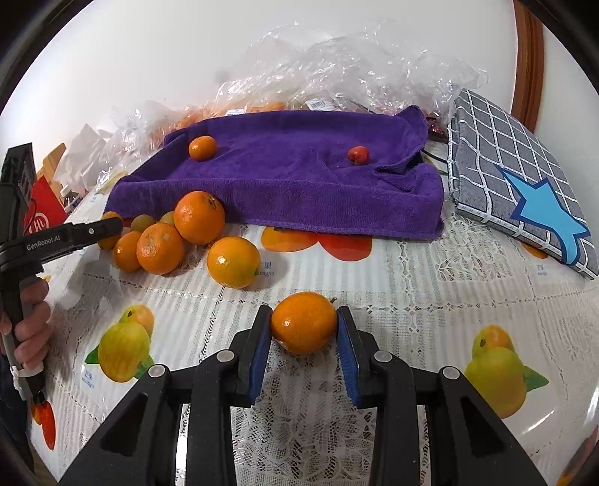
<question>Explaining to a person looking back at the camera: is the tangerine at x=203, y=147 on their right or left relative to the tiny red fruit at x=358, y=155?
[A] left
[B] right</question>
<answer>[B] right</answer>
<question>Suppose the tiny red fruit at x=358, y=155 is rotated so it points at the tangerine at x=203, y=147. Does it then point left or right in the camera's view?
[A] right
[B] left</question>
<answer>[B] left</answer>
<question>Moving at the same steady speed straight from the camera, which could the gripper reach last, the tangerine at x=203, y=147 or the small orange at x=304, y=324?
[A] the tangerine
[B] the small orange</question>
<answer>[A] the tangerine</answer>
<question>If the photo were read like a map with north at the top, which of the small orange at x=304, y=324 or the tangerine at x=203, y=147 would be further south?
[A] the small orange
[B] the tangerine</question>
<answer>[A] the small orange</answer>
